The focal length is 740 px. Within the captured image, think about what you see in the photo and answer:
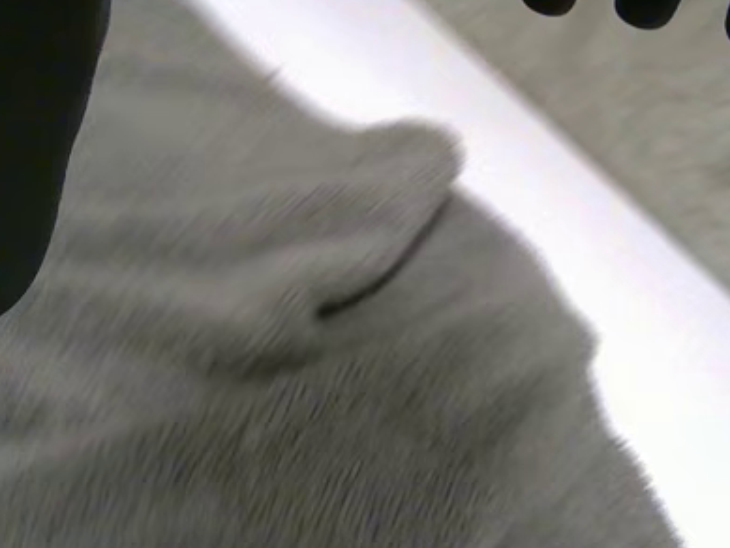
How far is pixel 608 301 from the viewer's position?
44.4 centimetres

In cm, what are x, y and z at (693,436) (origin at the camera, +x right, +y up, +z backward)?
(17.3, -8.6, -37.8)

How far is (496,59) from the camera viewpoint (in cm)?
66.2

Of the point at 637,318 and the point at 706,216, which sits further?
the point at 706,216

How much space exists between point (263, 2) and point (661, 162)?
0.33 meters

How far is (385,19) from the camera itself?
61.8cm

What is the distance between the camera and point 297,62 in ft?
1.51

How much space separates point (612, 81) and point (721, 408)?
0.978 feet

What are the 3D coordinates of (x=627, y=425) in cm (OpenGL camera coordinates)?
(12.9, -7.4, -35.5)

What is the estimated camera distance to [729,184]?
1.815 feet

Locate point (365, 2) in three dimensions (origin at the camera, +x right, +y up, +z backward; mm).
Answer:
(1, 230, -625)

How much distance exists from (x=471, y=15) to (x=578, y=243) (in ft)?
0.95

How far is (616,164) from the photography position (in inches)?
23.96

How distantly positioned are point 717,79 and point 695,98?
2.1cm

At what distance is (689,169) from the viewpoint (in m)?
0.57

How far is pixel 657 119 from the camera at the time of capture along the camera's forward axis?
0.58 meters

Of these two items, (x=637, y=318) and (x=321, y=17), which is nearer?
(x=637, y=318)

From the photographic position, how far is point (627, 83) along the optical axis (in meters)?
0.59

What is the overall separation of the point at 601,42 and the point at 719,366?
0.29m

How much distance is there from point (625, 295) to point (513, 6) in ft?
1.02
